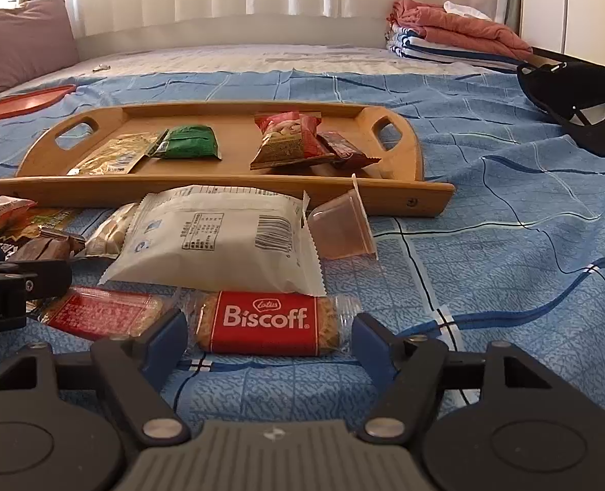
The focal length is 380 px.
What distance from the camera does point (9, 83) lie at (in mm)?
1062

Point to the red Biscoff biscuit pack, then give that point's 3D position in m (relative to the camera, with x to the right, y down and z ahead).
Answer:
[267, 322], at (-0.015, 0.033, 0.162)

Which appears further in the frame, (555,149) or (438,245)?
(555,149)

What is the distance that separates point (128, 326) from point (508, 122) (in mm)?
605

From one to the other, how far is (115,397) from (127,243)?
0.507 ft

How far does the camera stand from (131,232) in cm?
21.0

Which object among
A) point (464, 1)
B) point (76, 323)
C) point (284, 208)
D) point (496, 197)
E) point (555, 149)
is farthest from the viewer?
point (464, 1)

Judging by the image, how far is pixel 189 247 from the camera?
18.1 cm

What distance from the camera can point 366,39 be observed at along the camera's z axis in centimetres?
154.1

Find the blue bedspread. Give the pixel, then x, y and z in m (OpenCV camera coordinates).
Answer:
(535, 270), at (0.139, 0.016, 0.197)

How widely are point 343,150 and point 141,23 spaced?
1.68 metres

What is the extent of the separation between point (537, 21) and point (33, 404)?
5.744 feet

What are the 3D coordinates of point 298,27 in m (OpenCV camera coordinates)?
(-0.005, -0.969, 1.505)

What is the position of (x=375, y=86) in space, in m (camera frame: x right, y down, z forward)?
(0.142, -0.300, 0.672)

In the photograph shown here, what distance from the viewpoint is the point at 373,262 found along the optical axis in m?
0.22

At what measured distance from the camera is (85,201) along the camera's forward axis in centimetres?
25.3

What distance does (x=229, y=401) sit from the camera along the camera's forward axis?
130mm

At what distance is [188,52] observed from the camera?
1319 mm

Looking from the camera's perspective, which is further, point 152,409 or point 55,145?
point 55,145
